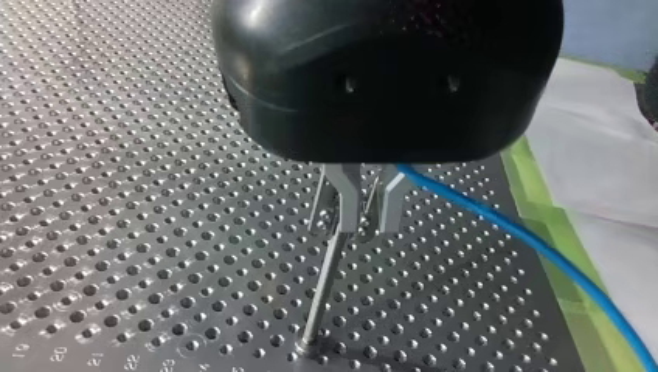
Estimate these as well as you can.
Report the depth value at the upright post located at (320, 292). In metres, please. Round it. 0.26 m
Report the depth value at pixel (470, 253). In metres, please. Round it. 0.39 m
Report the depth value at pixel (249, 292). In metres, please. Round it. 0.32 m
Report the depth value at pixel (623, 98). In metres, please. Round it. 0.74 m
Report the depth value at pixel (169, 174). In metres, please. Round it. 0.39 m
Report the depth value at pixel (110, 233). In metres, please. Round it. 0.34 m
